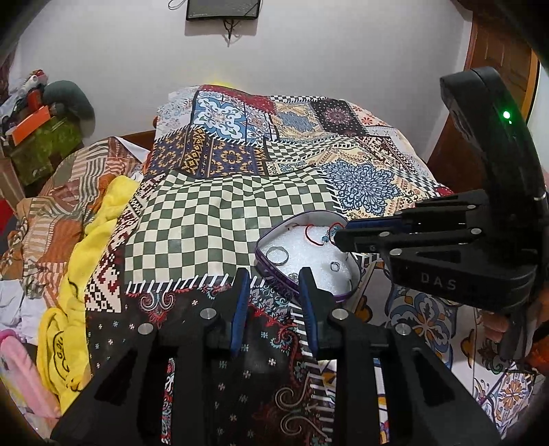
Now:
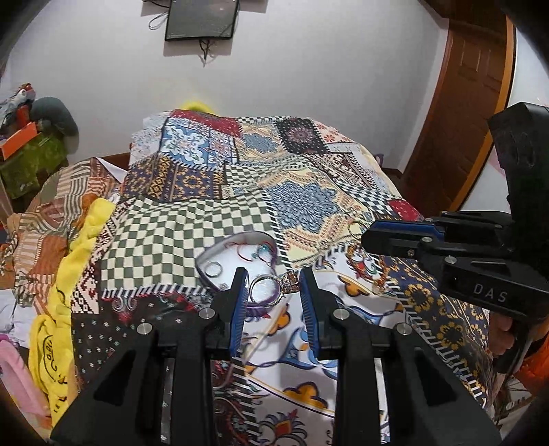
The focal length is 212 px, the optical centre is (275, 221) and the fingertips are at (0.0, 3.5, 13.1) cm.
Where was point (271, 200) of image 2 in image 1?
[329, 177]
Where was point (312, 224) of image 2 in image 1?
[375, 206]
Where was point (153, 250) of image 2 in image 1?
[196, 232]
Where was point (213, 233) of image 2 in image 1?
[269, 212]
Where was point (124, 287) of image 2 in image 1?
[155, 279]
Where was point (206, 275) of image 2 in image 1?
[270, 262]
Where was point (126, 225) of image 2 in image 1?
[157, 203]
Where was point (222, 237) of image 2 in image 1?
[279, 217]
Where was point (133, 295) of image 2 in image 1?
[168, 289]
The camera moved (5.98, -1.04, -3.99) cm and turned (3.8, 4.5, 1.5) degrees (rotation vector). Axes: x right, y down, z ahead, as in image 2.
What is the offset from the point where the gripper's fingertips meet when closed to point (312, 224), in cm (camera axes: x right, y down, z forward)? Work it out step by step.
Match in image 1: (375, 206)
Lens distortion: too large to triangulate
Estimated depth ≈ 32.5 cm
Right of the camera = (x - centre x) * depth / focal length = (312 - 275) * 32.5 / 212 = 5.7 cm
Down from the camera = (y - centre y) * depth / focal length = (224 - 221) * 32.5 / 212 = 0.5 cm
Offset = (right, down, depth) - fingertips = (5.7, 0.5, 32.5) - (0.0, 3.5, 13.1) = (5.7, -3.0, 19.4) cm
Between the fingers? no
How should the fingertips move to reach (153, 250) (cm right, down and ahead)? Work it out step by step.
Match in image 1: (196, 232)
Lens distortion: too large to triangulate
Estimated depth ≈ 24.0 cm
Right of the camera ≈ -15.8 cm
Down from the camera ≈ 3.8 cm
Offset = (right, down, depth) - fingertips = (-15.8, 3.8, 24.0) - (0.0, 3.5, 13.1) = (-15.8, 0.3, 10.9) cm
Between the fingers? no
